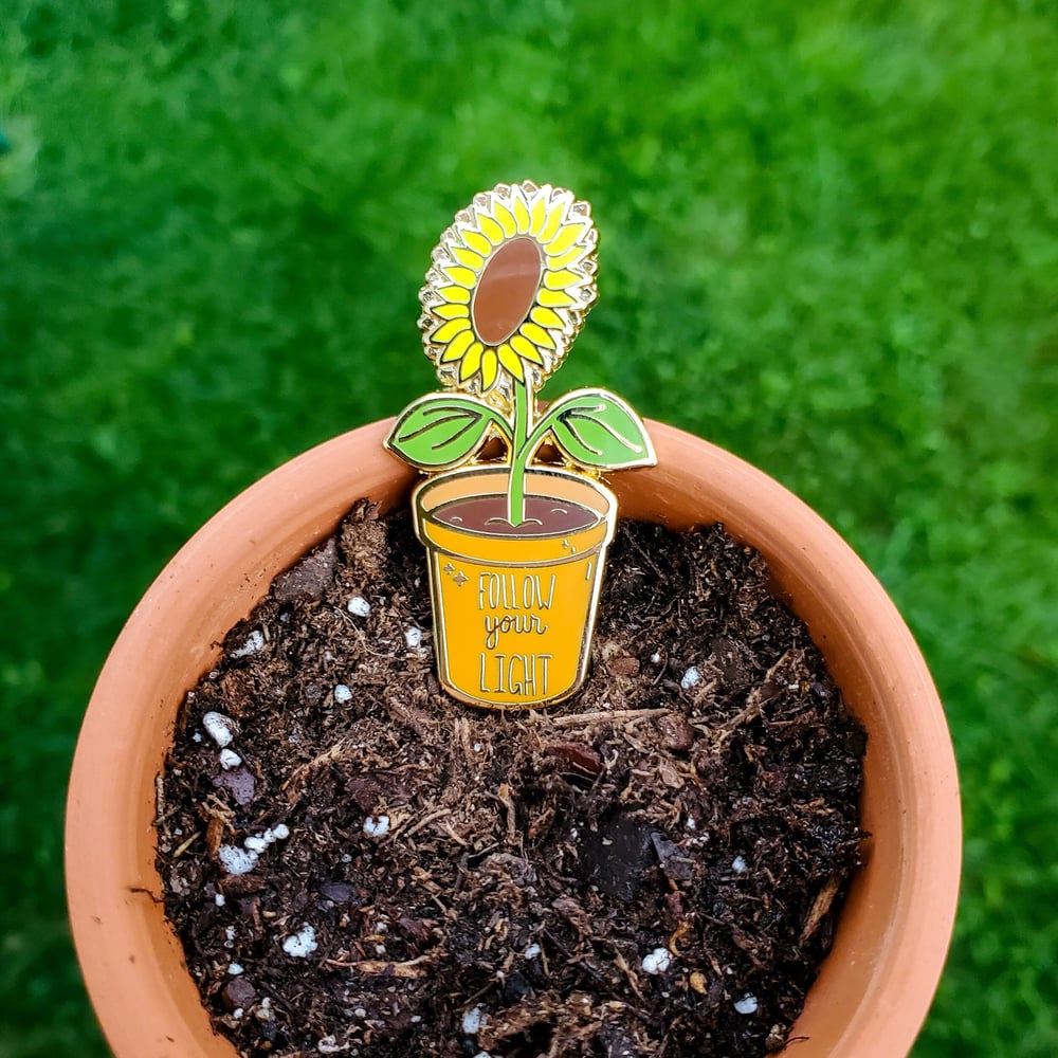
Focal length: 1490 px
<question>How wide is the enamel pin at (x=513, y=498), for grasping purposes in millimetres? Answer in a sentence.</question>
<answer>Edge to edge, the enamel pin at (x=513, y=498) spans 25 millimetres.</answer>
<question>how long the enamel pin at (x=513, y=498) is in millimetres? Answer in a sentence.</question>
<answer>The overall length of the enamel pin at (x=513, y=498) works out to 49 millimetres.</answer>
